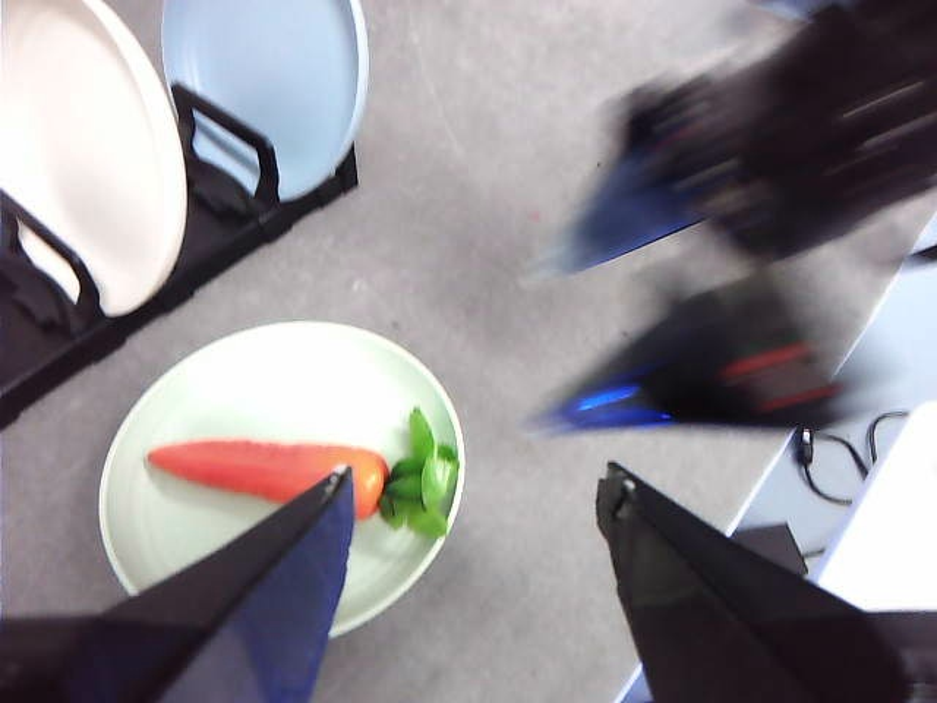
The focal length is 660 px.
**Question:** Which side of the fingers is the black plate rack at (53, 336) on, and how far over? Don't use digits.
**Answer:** Left twenty-eight centimetres

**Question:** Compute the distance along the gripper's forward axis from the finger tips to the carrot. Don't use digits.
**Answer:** Twenty-one centimetres

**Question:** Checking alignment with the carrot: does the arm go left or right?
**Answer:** Left

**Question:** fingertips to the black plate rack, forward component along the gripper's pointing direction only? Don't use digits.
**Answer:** Thirty centimetres

